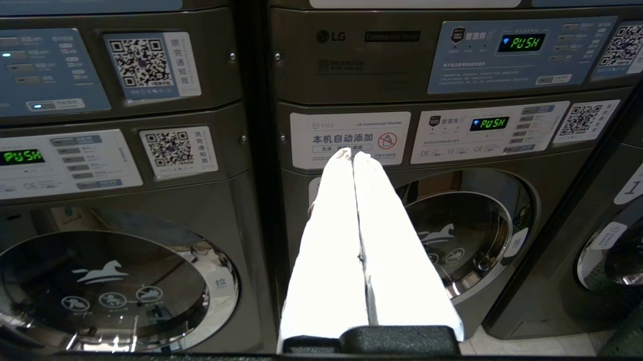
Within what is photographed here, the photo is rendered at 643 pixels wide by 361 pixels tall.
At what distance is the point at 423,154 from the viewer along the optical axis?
22.83 inches

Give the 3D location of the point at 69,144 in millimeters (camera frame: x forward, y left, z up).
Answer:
(465, 357, 52)

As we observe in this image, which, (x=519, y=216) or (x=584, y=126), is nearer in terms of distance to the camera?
(x=584, y=126)

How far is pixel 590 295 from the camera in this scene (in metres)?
1.029

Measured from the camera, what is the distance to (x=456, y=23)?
44.1 centimetres

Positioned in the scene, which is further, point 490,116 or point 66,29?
point 490,116

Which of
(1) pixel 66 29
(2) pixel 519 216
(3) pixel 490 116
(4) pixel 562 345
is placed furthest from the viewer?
(4) pixel 562 345

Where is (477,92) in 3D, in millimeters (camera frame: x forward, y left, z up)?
(515, -243, 137)

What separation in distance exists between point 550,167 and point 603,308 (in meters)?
0.787

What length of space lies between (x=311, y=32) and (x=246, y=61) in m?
0.115

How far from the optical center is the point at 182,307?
2.548 ft

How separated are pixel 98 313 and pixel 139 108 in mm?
553

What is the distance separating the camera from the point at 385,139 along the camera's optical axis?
21.55 inches

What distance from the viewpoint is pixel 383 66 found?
46.5 cm

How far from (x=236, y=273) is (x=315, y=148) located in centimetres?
37.3

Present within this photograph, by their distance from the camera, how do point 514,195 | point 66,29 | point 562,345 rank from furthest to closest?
point 562,345, point 514,195, point 66,29

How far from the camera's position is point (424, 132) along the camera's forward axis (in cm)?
54.8

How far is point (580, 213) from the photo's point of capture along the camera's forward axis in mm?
805

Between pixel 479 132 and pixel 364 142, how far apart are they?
0.205 m

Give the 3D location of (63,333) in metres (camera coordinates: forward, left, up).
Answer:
(0.764, 0.605, -0.360)

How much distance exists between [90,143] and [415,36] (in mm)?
478

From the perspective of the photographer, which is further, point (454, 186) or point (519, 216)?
point (519, 216)

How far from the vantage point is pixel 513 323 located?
112.0 cm
